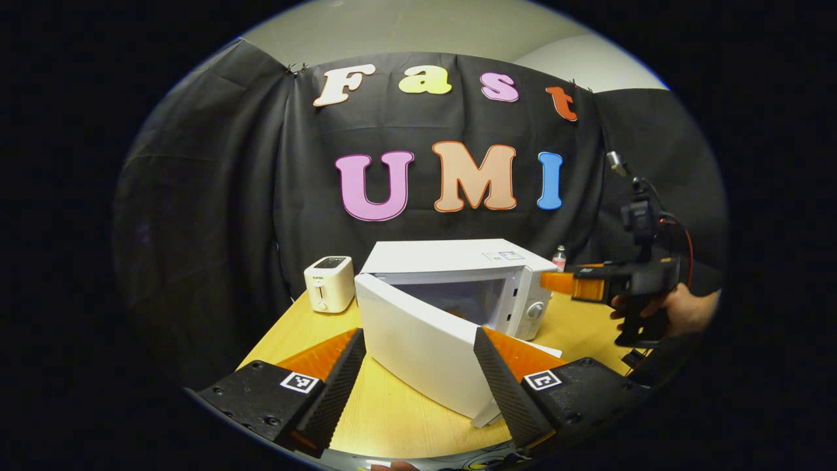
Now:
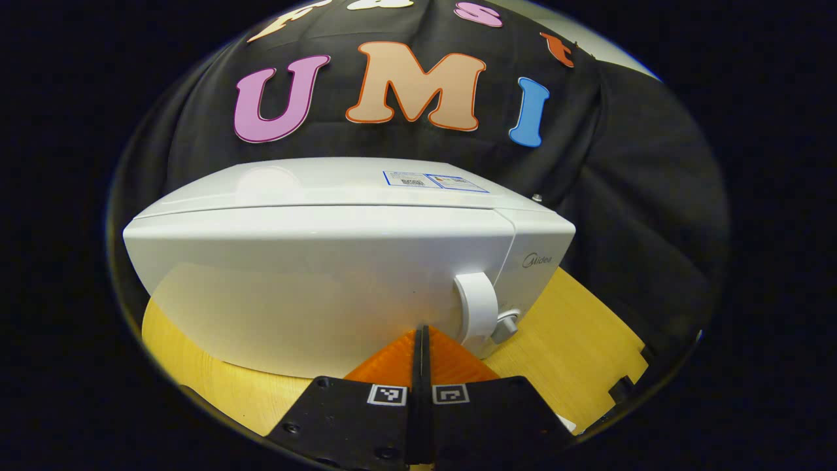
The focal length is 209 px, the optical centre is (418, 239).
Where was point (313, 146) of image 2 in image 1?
[413, 226]
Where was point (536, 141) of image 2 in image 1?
[558, 203]
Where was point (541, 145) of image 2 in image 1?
[562, 205]
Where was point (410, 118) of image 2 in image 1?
[474, 205]
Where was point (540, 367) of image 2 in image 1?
[569, 346]
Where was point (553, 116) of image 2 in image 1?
[568, 177]
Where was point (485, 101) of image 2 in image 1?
[519, 181]
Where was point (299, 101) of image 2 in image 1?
[398, 192]
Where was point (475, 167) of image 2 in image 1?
[518, 231]
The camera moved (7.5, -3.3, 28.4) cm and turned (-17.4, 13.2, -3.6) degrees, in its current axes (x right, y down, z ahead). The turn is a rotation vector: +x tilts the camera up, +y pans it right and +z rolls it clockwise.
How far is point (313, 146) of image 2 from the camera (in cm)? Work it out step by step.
Match in image 1: (413, 226)
Lens distortion: too large to triangulate
Depth by eye ~ 41.2 cm
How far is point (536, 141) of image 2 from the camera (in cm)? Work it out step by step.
Match in image 1: (558, 203)
Lens distortion: too large to triangulate
Depth by eye ~ 53.4 cm
